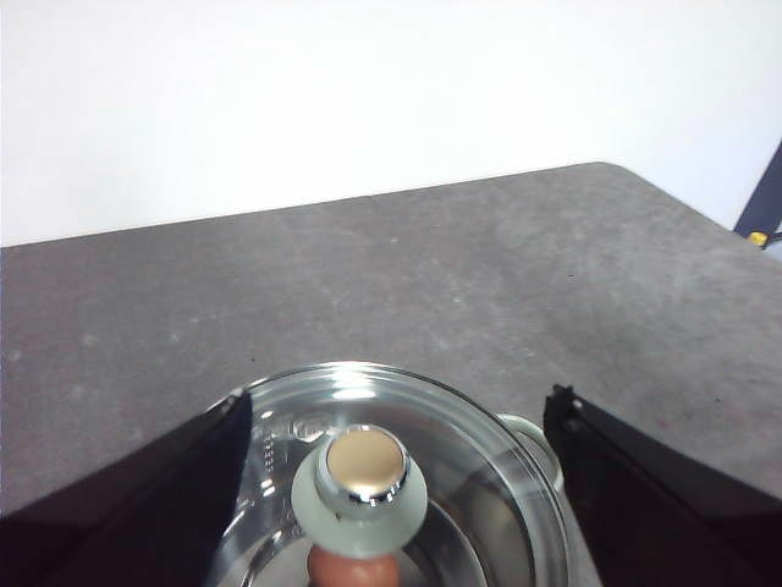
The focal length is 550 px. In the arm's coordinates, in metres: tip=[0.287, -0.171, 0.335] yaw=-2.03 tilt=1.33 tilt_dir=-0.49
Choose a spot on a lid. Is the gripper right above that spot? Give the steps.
Lid: pixel (489, 489)
Spot straight below the gripper: below the image
Gap right in the image: about 0.084 m
Gap up in the image: about 0.133 m
Image right, in the arm's axes = (cos(yaw), sin(yaw)) = (cos(-2.03), sin(-2.03)) = (-0.443, -0.896)
Image up, in the arm's axes = (-sin(yaw), cos(yaw)) = (0.896, -0.443)
Move = gap right * image right + gap up * image up = 0.084 * (-0.443, -0.896) + 0.133 * (0.896, -0.443) = (0.082, -0.134) m
Goal = tip + move = (0.287, -0.171) + (0.082, -0.134) = (0.369, -0.305) m
Distance to move = sqrt(0.082^2 + (-0.134)^2) = 0.157 m
Lined up (within 0.02 m)? 0.157 >= 0.02, so no
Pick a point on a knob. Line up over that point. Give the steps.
Knob: pixel (361, 479)
Spot straight below the gripper: below the image
Gap right in the image: about -0.003 m
Gap up in the image: about 0.070 m
Image right, in the arm's axes = (cos(yaw), sin(yaw)) = (cos(-2.03), sin(-2.03)) = (-0.443, -0.896)
Image up, in the arm's axes = (-sin(yaw), cos(yaw)) = (0.896, -0.443)
Move = gap right * image right + gap up * image up = -0.003 * (-0.443, -0.896) + 0.070 * (0.896, -0.443) = (0.064, -0.028) m
Goal = tip + move = (0.287, -0.171) + (0.064, -0.028) = (0.351, -0.199) m
Distance to move = sqrt(0.064^2 + (-0.028)^2) = 0.070 m
Lined up to begin with (within 0.02 m)? 0.070 >= 0.02, so no
